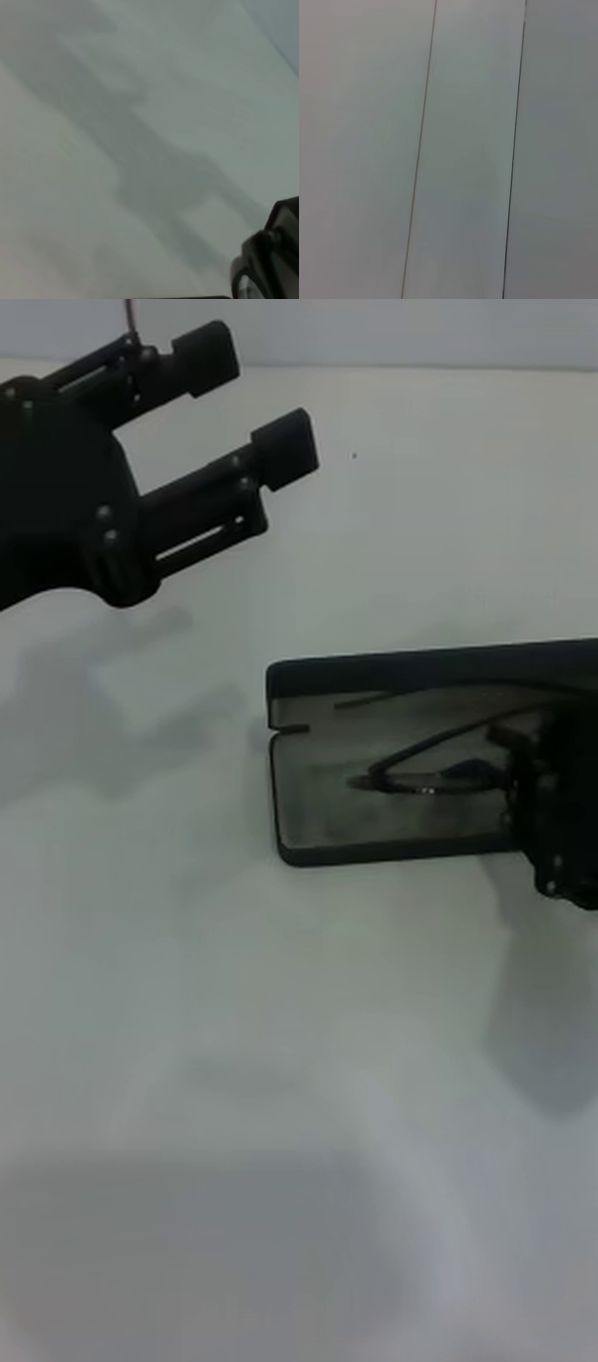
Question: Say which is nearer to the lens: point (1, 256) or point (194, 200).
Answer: Point (1, 256).

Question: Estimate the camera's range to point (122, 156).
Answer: 41.9 cm.

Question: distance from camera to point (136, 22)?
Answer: 61.1 cm.

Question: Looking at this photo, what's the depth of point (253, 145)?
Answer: 54.7 cm.

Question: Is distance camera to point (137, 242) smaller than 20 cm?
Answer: No.

